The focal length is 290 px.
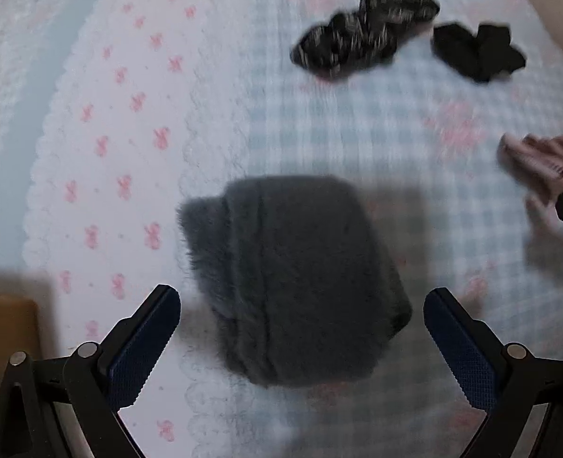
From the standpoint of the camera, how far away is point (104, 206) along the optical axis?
0.561 feet

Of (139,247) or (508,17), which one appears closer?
(139,247)

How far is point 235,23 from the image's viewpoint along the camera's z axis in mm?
203

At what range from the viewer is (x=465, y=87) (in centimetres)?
18.4

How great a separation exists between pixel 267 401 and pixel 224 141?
159 mm

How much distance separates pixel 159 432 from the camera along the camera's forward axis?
5.52 inches

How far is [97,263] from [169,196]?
6.8 centimetres

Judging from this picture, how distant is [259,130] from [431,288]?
5.70 inches

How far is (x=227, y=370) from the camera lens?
14.9cm

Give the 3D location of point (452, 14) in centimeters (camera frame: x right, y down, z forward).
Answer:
(18.0, -22.8, 20.9)

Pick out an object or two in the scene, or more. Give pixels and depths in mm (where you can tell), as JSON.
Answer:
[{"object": "bedspread", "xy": [327, 129], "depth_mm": 178}, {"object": "plain black sock", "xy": [479, 51], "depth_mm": 166}, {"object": "patterned black sock", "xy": [365, 30], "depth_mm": 164}, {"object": "rolled grey sock", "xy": [298, 281]}]

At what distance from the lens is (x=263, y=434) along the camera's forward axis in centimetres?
14.0

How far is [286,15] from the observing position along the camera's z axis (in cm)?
20.4

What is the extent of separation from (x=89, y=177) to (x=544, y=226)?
341mm

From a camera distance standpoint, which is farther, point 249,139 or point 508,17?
point 508,17

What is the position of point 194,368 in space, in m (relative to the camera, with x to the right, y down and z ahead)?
(-0.051, 0.080, 0.150)

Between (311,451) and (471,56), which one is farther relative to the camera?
(471,56)

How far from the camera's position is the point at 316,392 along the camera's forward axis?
5.65 inches
